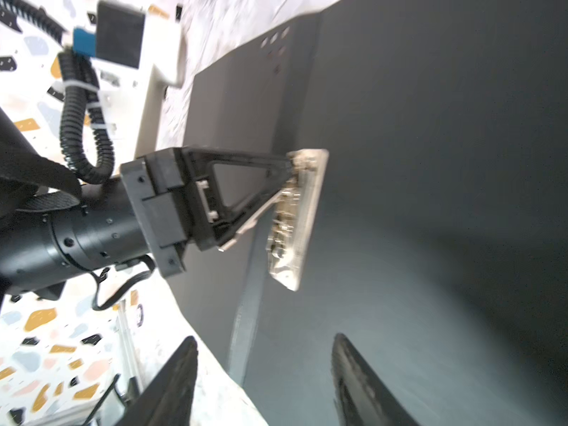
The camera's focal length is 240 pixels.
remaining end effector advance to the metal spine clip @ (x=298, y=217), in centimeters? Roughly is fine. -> 10cm.
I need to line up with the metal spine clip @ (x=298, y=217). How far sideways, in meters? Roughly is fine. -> Right: 0.03m.
